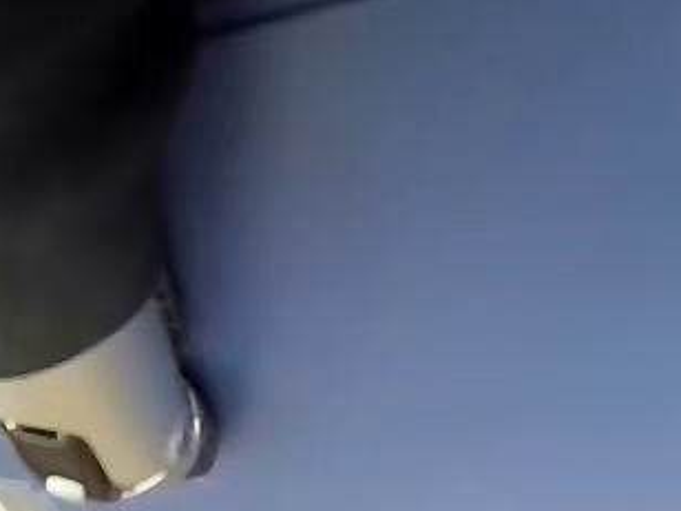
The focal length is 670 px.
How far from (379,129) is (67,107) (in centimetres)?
2.8

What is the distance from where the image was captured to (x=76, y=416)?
0.242 feet

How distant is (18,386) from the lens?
6.9cm

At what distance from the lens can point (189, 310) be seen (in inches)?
3.32

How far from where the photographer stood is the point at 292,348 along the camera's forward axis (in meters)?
0.083

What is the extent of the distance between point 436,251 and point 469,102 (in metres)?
0.015

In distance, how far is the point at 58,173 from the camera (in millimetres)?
56

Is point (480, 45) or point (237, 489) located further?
point (237, 489)

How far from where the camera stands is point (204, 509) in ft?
0.345

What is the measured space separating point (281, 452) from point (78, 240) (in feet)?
0.151

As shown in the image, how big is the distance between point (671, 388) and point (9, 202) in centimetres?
6.5

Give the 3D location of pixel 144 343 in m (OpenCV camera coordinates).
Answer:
(-0.023, 0.010, 0.075)

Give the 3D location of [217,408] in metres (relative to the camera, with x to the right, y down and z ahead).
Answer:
(-0.017, 0.021, 0.092)

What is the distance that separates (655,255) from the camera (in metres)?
0.064

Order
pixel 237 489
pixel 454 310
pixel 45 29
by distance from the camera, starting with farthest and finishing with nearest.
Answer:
pixel 237 489 → pixel 454 310 → pixel 45 29

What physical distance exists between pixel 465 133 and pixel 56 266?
0.040 m

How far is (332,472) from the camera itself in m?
0.092

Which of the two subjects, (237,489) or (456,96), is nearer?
(456,96)

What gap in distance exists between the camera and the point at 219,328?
0.279 feet

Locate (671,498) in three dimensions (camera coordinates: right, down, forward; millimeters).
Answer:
(36, 27, 79)

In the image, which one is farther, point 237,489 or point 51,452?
point 237,489

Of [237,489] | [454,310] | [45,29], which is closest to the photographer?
[45,29]

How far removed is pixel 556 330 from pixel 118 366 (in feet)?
0.154
